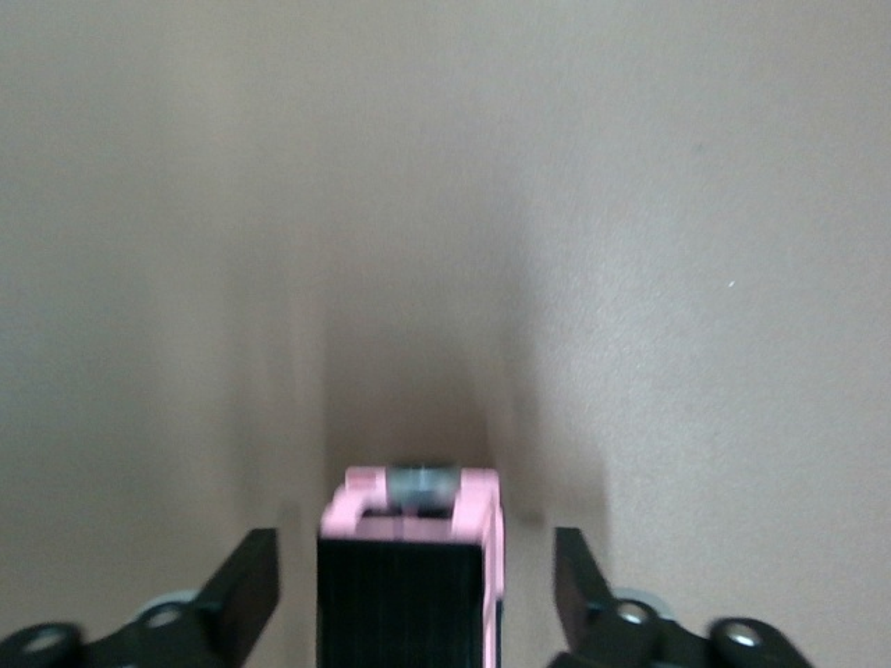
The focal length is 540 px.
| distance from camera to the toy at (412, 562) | 4.9 in |
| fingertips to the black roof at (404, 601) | 1.5 in |
